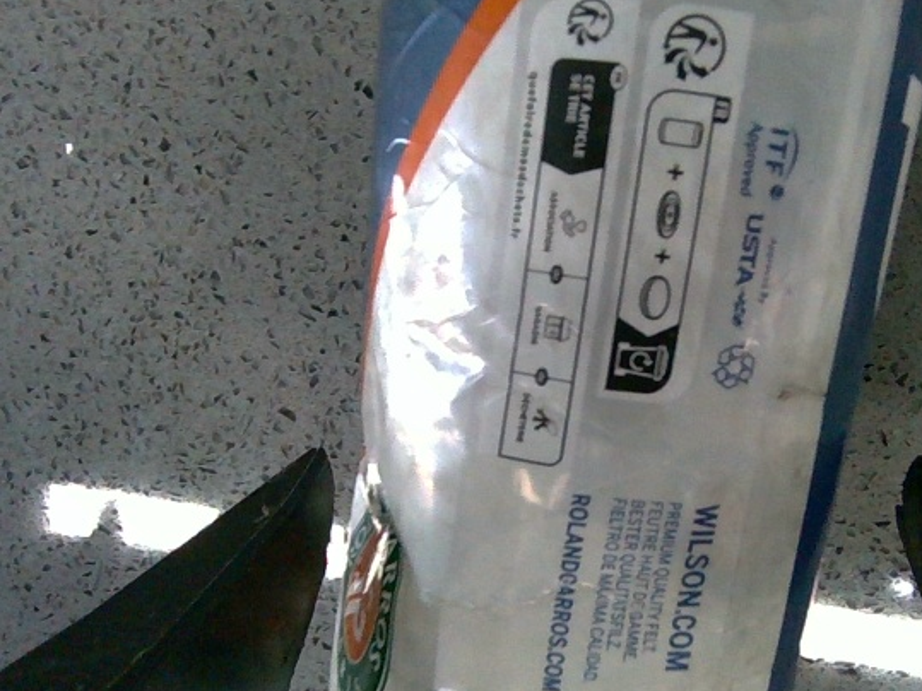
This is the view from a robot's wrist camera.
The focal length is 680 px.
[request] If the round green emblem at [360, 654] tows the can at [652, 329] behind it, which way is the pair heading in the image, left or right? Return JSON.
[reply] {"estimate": "left"}
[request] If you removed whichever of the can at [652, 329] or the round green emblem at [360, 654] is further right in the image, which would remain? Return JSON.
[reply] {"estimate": "the round green emblem"}
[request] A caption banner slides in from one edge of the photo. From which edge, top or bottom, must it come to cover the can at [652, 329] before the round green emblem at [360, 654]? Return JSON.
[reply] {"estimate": "top"}
